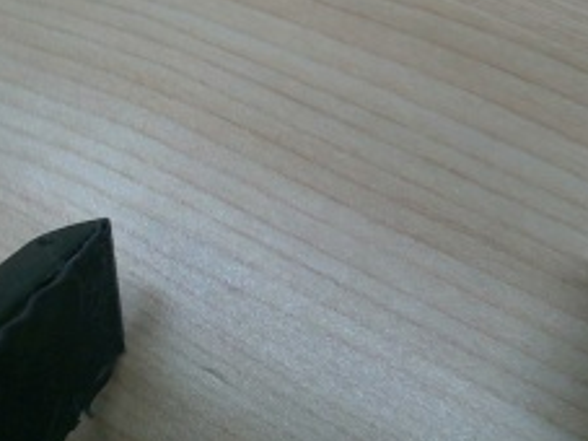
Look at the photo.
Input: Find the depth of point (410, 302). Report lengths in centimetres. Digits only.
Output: 9.9
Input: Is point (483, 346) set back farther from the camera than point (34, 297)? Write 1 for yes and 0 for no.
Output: 1
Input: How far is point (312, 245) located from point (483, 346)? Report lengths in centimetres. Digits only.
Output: 3.5
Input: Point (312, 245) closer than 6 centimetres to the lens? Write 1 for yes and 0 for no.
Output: 0
